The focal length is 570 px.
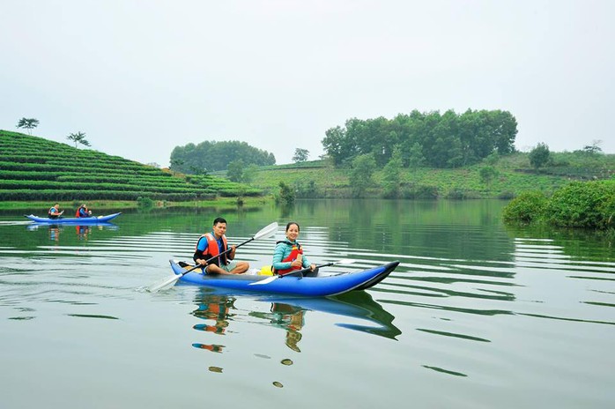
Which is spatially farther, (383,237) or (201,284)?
(383,237)

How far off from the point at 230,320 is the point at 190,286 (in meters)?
3.19

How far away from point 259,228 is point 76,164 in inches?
1762

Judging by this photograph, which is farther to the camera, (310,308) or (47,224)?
(47,224)

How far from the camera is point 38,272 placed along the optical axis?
13.5m

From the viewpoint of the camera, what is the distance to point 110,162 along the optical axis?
71.8 m

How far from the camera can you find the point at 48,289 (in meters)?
11.5

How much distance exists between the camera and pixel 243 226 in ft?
98.5

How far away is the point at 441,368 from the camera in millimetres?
6703

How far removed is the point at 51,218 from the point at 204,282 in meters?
22.5

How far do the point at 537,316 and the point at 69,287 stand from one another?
901 centimetres

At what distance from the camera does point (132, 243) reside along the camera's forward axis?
20844 millimetres

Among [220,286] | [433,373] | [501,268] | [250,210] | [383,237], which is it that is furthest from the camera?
[250,210]

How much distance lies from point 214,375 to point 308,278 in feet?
14.9

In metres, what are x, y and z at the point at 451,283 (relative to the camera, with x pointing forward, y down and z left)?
(12.44, 1.72, -3.15)

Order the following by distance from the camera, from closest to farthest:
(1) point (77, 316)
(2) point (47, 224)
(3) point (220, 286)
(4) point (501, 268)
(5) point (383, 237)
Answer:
(1) point (77, 316) < (3) point (220, 286) < (4) point (501, 268) < (5) point (383, 237) < (2) point (47, 224)

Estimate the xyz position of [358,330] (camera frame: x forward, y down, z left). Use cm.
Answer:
(853, 188, -76)

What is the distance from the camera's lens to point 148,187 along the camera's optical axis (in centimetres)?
6209

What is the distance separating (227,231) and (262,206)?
34.7 meters

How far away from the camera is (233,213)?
147ft

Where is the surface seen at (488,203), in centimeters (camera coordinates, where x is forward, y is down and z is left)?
(6688, -16, -2128)

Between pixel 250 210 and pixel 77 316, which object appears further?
pixel 250 210

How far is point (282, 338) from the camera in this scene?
315 inches
